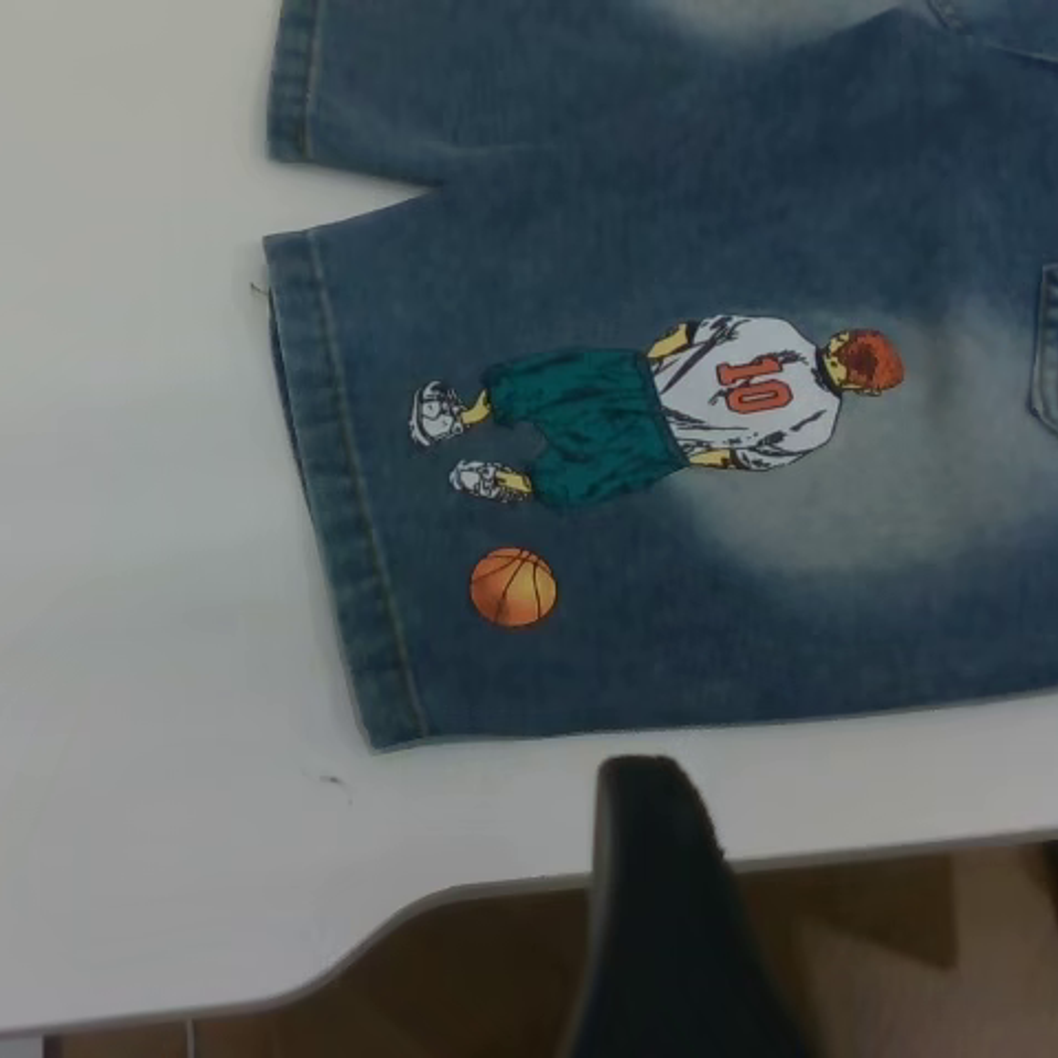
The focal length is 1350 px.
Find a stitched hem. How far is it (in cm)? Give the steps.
Pixel: (307, 353)
Edges: (307, 496), (363, 483)
Size in pixels = sqrt((363 - 307)^2 + (496 - 483)^2) = 57 px
Real size ≈ 1.8 cm
Distance = focal length * real size / size in pixels = 1350 * 1.8 / 57 = 42.6 cm
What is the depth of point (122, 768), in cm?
40.1
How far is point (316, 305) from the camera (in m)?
0.465
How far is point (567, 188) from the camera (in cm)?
48.2
